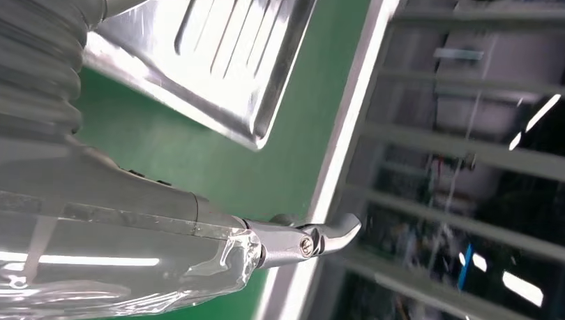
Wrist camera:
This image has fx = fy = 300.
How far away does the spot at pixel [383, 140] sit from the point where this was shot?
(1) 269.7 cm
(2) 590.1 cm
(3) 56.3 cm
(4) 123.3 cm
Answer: 1
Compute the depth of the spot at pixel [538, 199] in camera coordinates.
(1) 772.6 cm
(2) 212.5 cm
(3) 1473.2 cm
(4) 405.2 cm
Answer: 2
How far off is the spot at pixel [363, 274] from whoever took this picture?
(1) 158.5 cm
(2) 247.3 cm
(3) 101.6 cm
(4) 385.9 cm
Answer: 2
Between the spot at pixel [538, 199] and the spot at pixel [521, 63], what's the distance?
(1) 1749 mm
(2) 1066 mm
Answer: 2
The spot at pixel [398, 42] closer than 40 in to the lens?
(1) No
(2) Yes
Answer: 1
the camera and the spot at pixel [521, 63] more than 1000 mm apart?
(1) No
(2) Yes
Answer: 2
